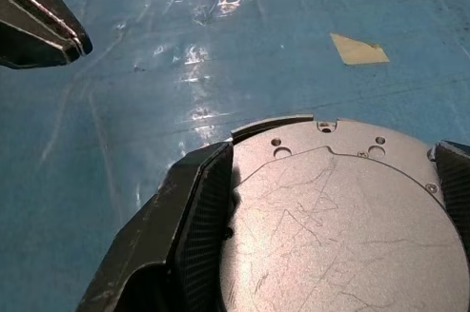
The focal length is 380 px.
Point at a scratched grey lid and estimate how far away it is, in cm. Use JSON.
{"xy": [345, 253], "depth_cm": 8.1}
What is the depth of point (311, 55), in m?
0.201
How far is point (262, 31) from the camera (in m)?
0.215
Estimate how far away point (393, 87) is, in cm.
18.5
